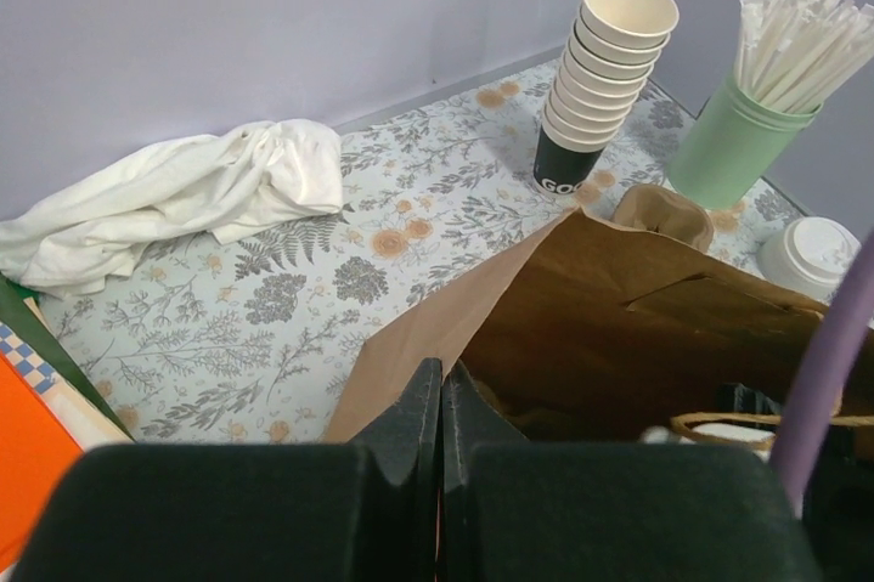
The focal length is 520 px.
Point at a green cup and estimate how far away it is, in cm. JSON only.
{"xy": [740, 133], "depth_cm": 58.8}
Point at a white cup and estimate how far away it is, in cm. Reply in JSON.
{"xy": [619, 54], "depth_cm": 47.0}
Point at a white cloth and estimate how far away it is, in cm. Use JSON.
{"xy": [240, 181], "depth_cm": 56.1}
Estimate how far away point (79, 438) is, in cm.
42.9
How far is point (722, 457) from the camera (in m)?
0.033
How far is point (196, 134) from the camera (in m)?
0.589
